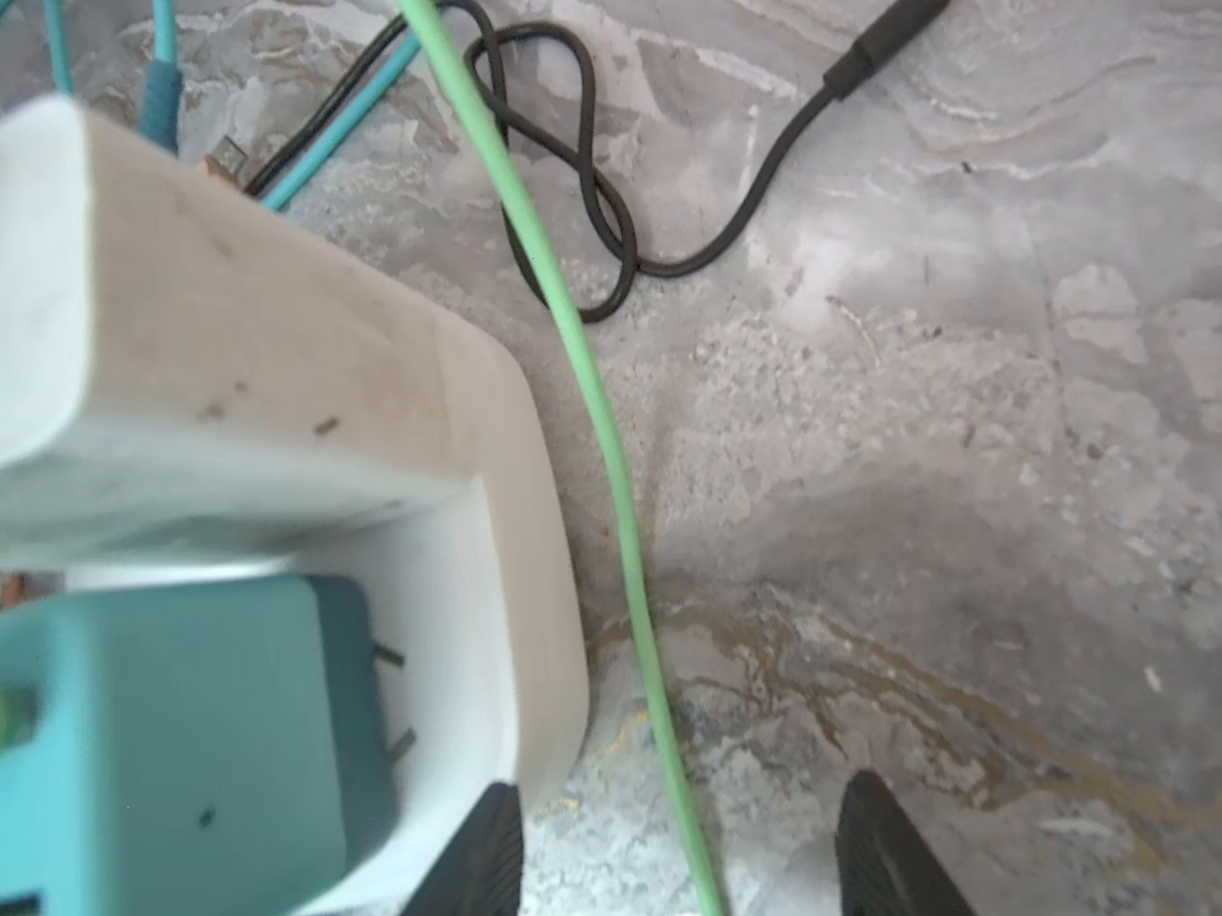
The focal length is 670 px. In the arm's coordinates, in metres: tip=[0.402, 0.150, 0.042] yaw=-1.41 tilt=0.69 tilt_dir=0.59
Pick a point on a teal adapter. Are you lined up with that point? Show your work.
Teal adapter: pixel (189, 799)
Spot straight below the gripper: (708, 758)
Error right in the picture ≈ -0.042 m
Error up in the picture ≈ 0.010 m, after correcting for the viewing angle (in raw pixels, the point is below the landing spot)
Picture right, in the arm's axes = (cos(yaw), sin(yaw)) = (cos(-1.41), sin(-1.41)) = (0.160, -0.987)
Picture up, in the arm's axes = (-sin(yaw), cos(yaw)) = (0.987, 0.160)
Move = error right · picture right + error up · picture up = -0.042 · (0.160, -0.987) + 0.010 · (0.987, 0.160) = (0.003, 0.043) m
Goal = tip + move = (0.402, 0.150) + (0.003, 0.043) = (0.405, 0.193) m
Length of the move = √(0.003² + 0.043²) = 0.043 m
Lined up (within 0.02 m)? 0.043 ≥ 0.02, so no
